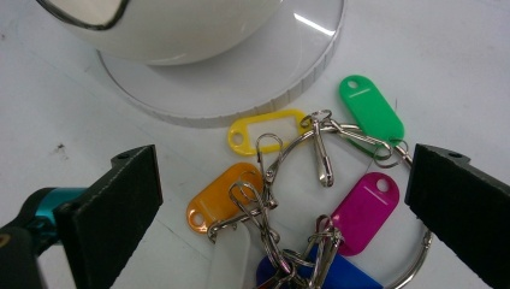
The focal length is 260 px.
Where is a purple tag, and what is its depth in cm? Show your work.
Position in the image: (363, 211)
Opposite edges: (344, 237), (388, 177)
Apparent size = sqrt((388 - 344)**2 + (237 - 177)**2) = 74 px
Actual size ~ 3.9 cm
Distance = focal length * actual size / apparent size = 260 * 3.9 / 74 = 13.7 cm
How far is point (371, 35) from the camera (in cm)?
16.3
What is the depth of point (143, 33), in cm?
9.8
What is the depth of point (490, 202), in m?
0.063
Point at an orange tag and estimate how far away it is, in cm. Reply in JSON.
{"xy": [211, 207], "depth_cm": 14.3}
